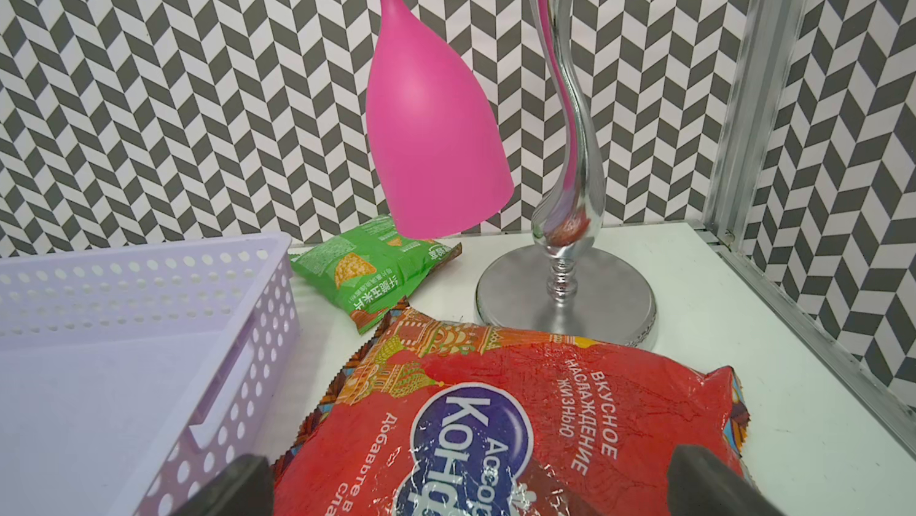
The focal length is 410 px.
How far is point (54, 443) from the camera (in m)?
0.273
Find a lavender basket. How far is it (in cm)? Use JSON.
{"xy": [46, 392], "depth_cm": 31.0}
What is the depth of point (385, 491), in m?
0.189
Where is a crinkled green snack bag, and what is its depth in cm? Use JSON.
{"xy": [370, 266], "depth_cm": 37.3}
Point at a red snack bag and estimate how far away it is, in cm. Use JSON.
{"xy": [484, 459], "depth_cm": 19.4}
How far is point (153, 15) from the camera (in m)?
0.393
